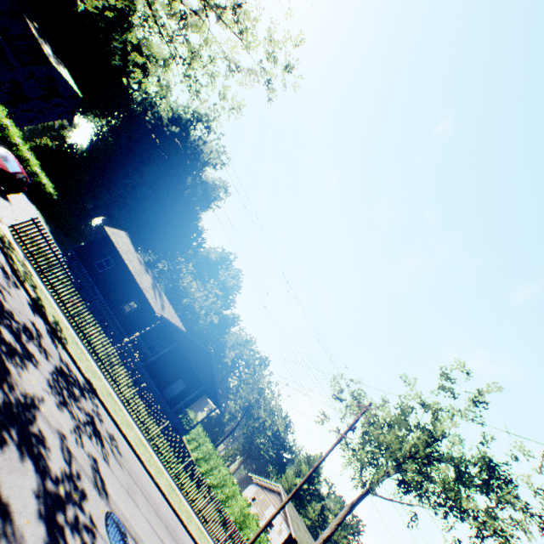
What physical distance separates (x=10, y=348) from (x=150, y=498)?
7164mm

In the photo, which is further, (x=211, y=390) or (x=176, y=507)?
(x=211, y=390)

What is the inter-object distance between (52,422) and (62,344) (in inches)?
196

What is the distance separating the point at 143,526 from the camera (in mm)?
7555

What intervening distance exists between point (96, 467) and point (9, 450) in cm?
336

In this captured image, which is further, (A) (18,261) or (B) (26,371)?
(A) (18,261)

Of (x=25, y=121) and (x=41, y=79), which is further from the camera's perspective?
(x=25, y=121)

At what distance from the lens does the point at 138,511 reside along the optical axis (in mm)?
7840

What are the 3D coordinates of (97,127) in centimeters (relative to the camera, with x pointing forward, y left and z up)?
(6256, 4018, 3333)

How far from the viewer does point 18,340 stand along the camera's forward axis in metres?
7.01

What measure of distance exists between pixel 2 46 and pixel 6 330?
37.2 m

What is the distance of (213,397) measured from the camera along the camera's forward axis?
26.4 m

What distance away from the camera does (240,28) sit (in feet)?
60.3

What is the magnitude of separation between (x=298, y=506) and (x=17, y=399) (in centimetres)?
9444

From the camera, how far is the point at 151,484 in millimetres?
10648

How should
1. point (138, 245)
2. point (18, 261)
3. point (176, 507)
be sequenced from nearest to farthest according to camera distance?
point (18, 261), point (176, 507), point (138, 245)

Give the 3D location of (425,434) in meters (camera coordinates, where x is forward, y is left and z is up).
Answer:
(19.92, -11.24, -11.92)

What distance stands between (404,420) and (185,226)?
54410 mm

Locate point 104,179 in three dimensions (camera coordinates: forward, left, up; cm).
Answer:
(4897, 3022, 1660)

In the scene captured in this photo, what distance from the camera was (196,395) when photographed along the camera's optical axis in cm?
3042

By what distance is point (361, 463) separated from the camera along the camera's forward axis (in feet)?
68.5

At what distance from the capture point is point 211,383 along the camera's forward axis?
26438 millimetres

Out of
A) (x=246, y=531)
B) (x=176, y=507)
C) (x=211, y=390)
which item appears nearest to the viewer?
(x=176, y=507)
